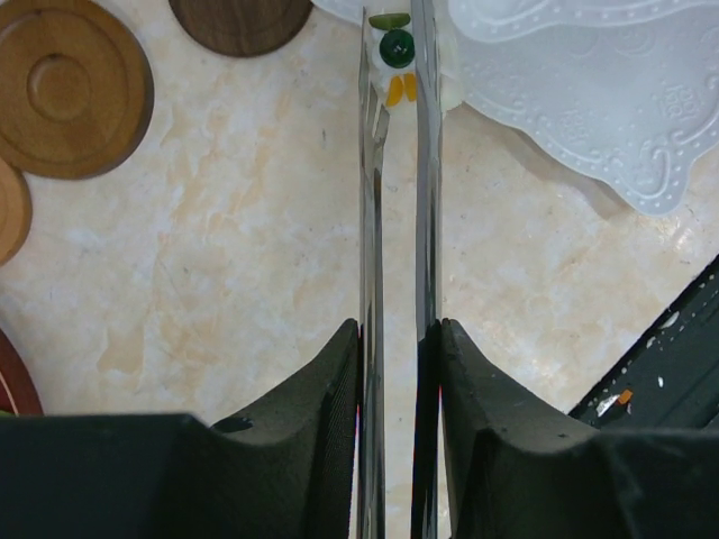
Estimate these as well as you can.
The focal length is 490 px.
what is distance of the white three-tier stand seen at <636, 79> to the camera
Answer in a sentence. From the lens, the white three-tier stand seen at <636, 79> is about 26.8 cm away.
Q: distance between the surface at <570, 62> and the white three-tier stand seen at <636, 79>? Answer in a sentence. In the real scene, the surface at <570, 62> and the white three-tier stand seen at <636, 79> are separated by 4.0 cm, point to point.
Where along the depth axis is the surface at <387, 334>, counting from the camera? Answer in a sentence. From the lens, the surface at <387, 334> is about 30.7 cm away.
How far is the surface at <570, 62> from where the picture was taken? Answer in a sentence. In camera coordinates, the surface at <570, 62> has a depth of 27.3 cm.
